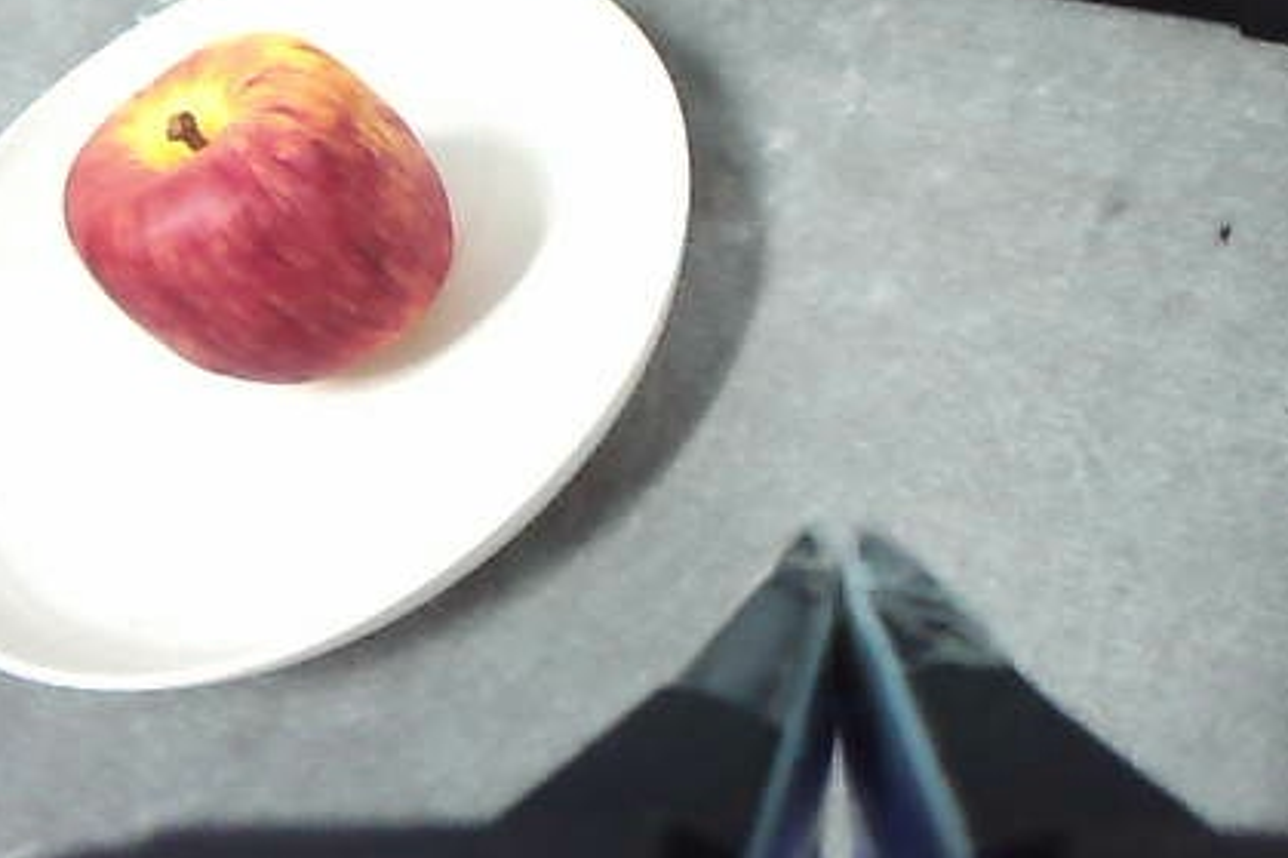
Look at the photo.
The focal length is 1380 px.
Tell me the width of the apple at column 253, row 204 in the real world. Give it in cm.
~7.1 cm
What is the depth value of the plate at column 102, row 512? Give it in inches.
~12.1 in
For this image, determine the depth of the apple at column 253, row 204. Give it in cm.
~27.4 cm
